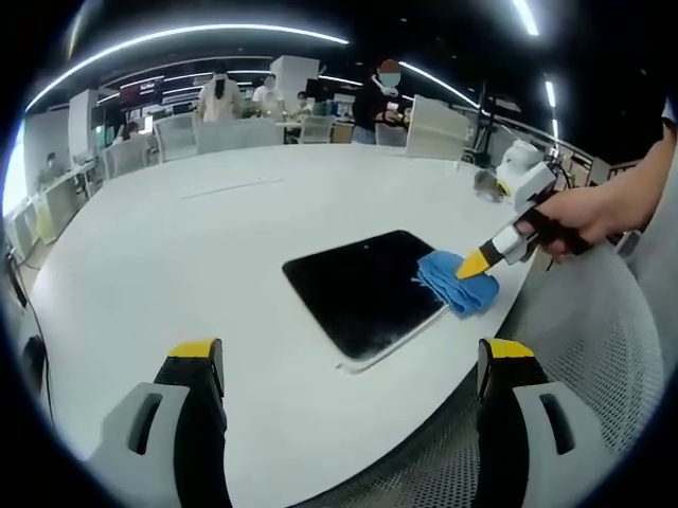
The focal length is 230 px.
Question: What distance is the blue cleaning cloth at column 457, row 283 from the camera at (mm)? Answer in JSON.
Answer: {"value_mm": 263}

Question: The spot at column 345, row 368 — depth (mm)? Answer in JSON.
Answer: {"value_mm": 188}

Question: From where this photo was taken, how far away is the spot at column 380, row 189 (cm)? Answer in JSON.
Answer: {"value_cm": 63.2}

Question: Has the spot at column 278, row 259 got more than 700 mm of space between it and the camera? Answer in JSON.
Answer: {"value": false}

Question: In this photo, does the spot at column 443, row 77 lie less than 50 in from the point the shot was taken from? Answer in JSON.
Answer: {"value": false}

